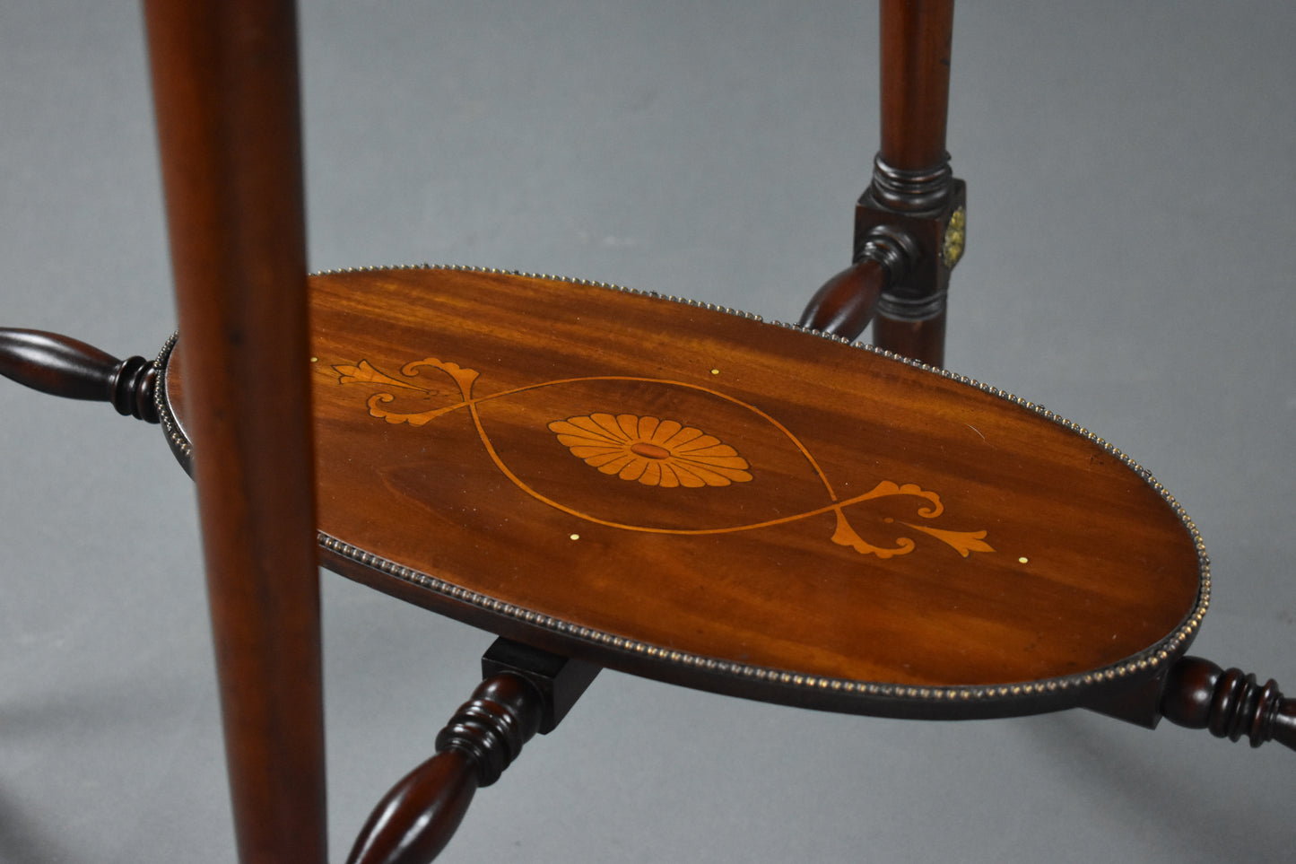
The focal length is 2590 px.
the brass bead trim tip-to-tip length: 43.0 centimeters
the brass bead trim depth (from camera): 106.3 centimeters
